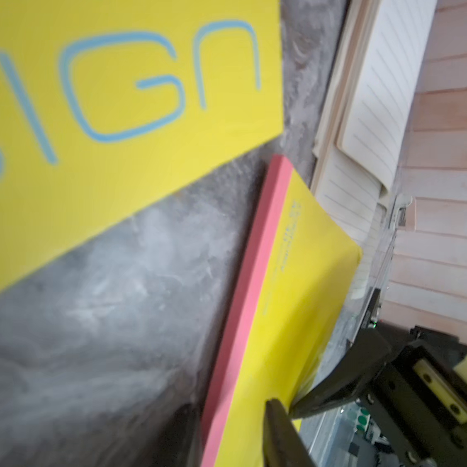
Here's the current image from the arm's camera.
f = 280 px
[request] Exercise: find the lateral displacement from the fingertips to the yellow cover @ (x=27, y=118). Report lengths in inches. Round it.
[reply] Close to 1 inch to the left.
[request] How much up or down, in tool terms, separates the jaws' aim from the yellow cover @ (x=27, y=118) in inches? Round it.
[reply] The yellow cover @ (x=27, y=118) is 3 inches up.
